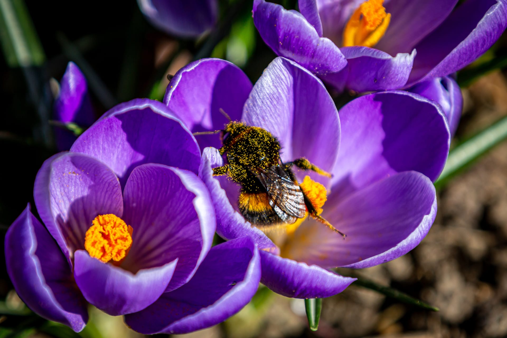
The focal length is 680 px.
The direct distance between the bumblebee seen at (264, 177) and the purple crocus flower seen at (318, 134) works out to 1.7 centimeters.
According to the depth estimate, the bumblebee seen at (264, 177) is 11.7 centimeters from the camera.
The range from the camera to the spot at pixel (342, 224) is 13.0 centimeters.
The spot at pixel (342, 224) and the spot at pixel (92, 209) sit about 4.7 centimeters from each other.
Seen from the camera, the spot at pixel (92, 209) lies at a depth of 11.7 centimeters.
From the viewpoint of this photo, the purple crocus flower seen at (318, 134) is 12.8 centimeters away.
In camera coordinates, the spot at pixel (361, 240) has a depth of 12.5 centimeters.
